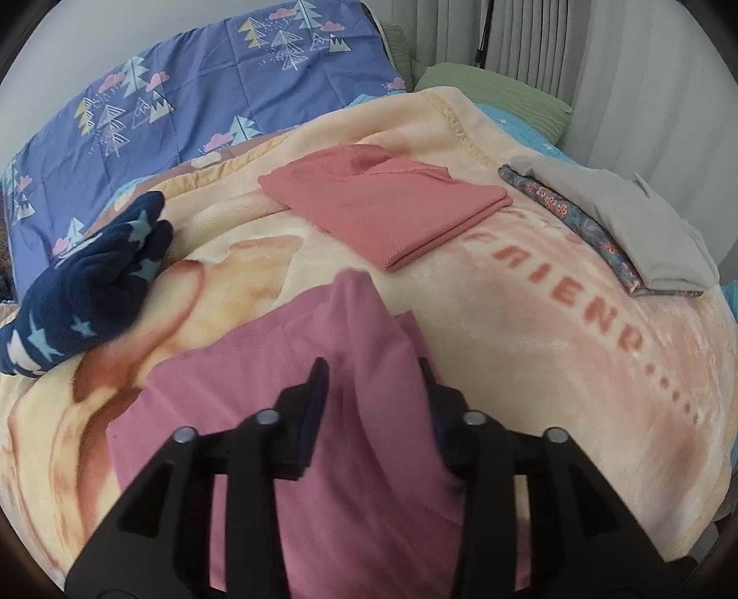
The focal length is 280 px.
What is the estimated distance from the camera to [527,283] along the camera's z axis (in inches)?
7.48

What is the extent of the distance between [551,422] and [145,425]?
25.2 centimetres

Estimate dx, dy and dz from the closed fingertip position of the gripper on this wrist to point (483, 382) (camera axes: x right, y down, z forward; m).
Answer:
(0.067, 0.018, 0.021)

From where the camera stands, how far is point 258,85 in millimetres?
633

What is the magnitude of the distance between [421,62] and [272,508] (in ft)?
4.57

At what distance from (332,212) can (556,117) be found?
0.72 metres

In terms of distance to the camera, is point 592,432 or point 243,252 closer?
point 592,432

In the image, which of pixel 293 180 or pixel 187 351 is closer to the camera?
pixel 187 351

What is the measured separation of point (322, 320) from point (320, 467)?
0.271ft

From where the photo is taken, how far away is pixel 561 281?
18.6cm

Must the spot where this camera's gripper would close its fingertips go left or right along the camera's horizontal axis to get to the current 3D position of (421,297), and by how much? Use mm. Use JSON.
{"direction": "right", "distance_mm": 36}

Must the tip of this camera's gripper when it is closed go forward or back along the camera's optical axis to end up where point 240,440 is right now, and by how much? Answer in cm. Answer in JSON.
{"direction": "back", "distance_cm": 6.6}

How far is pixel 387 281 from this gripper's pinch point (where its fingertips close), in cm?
8.3

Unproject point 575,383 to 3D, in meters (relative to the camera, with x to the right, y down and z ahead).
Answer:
(0.133, 0.059, 0.140)

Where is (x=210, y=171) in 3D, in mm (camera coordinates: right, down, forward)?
(-283, -215, 412)

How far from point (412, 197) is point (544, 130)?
1.978ft

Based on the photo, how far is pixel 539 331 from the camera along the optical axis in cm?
16.6

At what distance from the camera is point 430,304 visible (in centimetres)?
18.7

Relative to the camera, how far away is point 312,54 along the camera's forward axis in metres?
0.65

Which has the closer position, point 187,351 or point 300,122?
point 187,351

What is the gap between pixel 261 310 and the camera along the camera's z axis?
0.626 feet

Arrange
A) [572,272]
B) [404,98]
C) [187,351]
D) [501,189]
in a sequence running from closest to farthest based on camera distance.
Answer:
[187,351]
[572,272]
[501,189]
[404,98]

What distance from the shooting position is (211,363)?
0.15 metres

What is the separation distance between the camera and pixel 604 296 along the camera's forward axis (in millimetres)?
169

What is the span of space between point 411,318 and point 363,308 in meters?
0.05

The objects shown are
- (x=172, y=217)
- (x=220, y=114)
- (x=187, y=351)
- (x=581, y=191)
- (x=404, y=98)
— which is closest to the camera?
(x=187, y=351)

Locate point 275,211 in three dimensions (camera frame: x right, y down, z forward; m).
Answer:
(-0.115, -0.099, 0.324)
